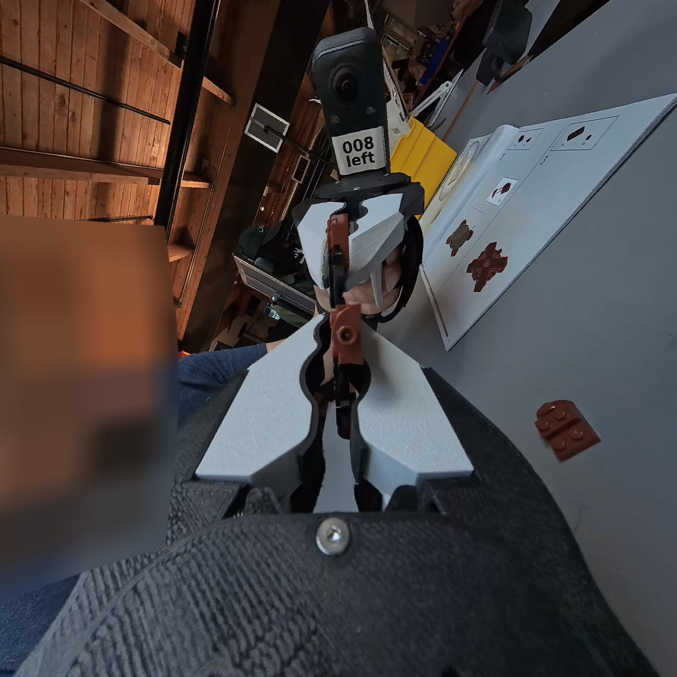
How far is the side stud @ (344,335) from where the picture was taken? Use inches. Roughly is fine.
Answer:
3 in.
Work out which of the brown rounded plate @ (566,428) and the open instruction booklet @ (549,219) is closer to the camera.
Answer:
The brown rounded plate.
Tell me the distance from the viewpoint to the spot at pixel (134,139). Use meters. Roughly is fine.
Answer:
3.29 m.
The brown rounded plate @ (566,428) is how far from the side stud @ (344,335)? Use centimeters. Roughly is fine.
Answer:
10 cm.
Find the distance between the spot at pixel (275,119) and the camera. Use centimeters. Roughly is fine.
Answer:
228 cm.
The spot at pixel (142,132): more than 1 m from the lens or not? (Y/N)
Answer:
Y.
